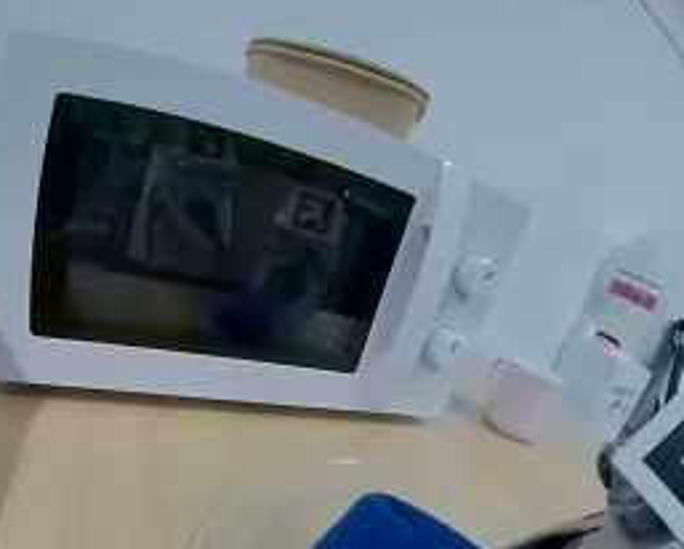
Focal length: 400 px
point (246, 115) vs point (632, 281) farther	Point (632, 281)
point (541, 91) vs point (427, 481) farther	Point (541, 91)
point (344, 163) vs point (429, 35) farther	Point (429, 35)
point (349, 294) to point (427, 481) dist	179 mm
